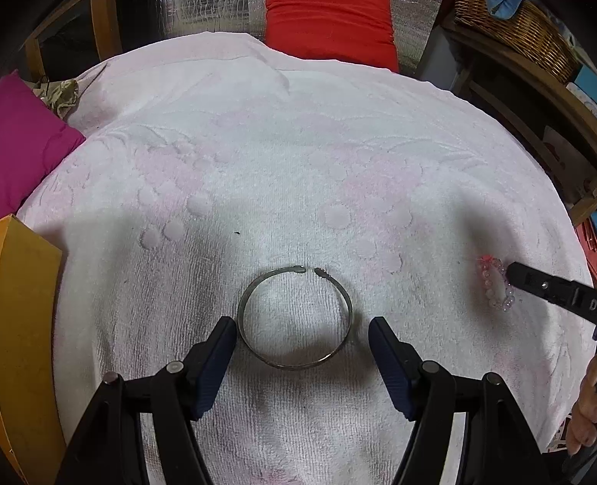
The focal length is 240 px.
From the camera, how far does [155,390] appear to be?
0.186ft

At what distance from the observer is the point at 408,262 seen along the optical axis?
0.146 m

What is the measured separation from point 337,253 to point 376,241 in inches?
1.15

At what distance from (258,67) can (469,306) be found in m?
0.409

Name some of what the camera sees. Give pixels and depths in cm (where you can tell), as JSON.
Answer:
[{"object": "white towel", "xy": [301, 149], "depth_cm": 19.2}, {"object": "red cushion", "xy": [332, 30]}, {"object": "towel-covered tabletop", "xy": [301, 168], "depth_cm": 18.0}, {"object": "metal bangle", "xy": [295, 318]}]

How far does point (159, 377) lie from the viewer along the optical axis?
0.209ft

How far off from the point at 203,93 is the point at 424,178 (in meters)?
0.312

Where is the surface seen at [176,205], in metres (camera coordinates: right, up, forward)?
(-0.090, 0.028, 0.158)

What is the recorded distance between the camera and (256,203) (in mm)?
164

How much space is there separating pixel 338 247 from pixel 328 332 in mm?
55

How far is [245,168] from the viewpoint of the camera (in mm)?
179

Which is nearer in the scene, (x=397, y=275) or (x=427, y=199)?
(x=397, y=275)

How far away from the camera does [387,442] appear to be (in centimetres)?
8.6

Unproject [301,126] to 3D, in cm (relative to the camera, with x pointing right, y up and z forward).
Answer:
(0.3, 11.6, 21.6)

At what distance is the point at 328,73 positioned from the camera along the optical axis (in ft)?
1.087

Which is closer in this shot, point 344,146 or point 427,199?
point 427,199

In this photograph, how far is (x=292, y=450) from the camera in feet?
0.277

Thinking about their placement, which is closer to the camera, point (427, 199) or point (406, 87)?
point (427, 199)
